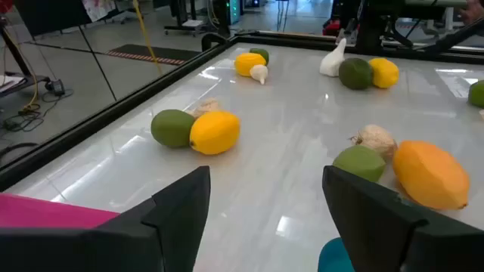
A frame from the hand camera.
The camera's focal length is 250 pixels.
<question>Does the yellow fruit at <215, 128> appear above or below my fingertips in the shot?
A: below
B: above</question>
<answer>B</answer>
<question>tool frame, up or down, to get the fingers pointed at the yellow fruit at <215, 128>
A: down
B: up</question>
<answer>A</answer>
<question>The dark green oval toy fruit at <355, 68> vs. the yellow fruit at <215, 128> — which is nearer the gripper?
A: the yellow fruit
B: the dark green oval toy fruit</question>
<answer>A</answer>
